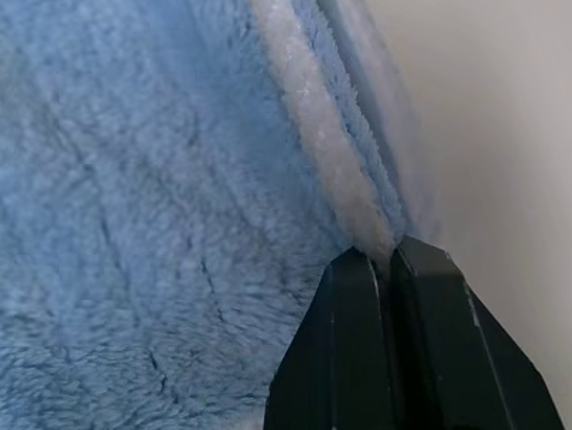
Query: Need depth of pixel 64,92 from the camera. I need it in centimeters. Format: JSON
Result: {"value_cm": 9.7}
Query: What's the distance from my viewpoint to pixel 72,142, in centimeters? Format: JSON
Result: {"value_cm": 9.5}
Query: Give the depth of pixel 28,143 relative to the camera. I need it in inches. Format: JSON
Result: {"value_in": 3.7}
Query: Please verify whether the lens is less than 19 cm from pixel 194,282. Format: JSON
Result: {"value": true}
